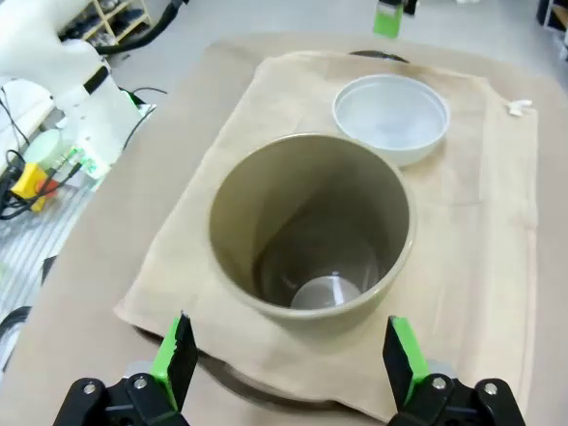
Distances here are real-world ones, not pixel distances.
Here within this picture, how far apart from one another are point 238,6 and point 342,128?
3052 mm

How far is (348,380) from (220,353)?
10.4 cm

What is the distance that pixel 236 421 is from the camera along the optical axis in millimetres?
241

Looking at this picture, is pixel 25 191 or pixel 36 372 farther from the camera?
pixel 25 191

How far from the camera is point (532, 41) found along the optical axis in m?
1.94

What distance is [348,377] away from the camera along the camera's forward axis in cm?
24.1

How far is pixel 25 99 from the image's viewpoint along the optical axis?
0.80m

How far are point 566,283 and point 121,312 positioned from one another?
42.5cm

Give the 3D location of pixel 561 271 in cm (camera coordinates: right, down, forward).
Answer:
(26.2, 5.3, 25.3)

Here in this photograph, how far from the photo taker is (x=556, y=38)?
1.95 meters

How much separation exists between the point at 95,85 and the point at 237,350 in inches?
19.26

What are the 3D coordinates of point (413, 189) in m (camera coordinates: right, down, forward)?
(0.126, -0.023, 0.323)

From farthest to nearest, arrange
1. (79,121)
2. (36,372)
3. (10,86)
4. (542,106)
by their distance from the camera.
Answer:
(10,86) → (79,121) → (542,106) → (36,372)

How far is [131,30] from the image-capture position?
2886 millimetres

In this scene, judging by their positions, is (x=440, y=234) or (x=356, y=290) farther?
(x=440, y=234)

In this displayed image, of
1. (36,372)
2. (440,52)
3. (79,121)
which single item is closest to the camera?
(36,372)

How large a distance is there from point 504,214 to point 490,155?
0.226 ft

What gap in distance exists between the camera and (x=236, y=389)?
0.25 m

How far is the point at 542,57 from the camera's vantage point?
5.953ft

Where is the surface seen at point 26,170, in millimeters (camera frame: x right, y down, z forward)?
(-536, -93, 588)

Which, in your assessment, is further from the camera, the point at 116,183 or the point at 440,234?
the point at 116,183

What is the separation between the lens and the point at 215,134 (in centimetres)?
42.2

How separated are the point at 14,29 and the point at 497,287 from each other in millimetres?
653
